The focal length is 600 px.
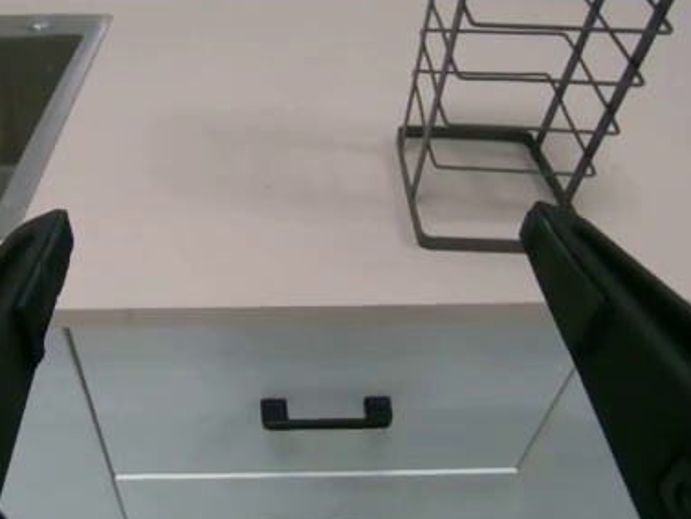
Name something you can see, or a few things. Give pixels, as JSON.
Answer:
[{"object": "rack", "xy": [537, 81]}]

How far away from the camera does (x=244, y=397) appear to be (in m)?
0.45

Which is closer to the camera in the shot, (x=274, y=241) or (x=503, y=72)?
(x=274, y=241)

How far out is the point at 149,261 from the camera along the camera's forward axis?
1.265ft

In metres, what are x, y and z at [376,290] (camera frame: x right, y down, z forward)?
(0.018, 0.020, 0.389)

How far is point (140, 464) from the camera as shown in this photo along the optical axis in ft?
1.63

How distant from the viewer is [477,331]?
1.391ft

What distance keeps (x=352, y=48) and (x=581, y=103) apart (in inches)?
9.61

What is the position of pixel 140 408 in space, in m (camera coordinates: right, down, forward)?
(-0.158, 0.114, 0.441)

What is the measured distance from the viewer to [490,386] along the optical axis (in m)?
0.47

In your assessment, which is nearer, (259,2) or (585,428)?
(585,428)

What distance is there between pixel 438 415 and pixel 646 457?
1.341 feet

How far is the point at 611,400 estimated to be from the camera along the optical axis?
0.347ft

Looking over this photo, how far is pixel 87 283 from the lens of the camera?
0.36m

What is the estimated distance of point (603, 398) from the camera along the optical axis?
0.11 metres

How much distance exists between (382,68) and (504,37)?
0.617 ft

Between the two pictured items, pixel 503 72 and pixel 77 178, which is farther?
pixel 503 72

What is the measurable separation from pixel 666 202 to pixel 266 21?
1.572 ft
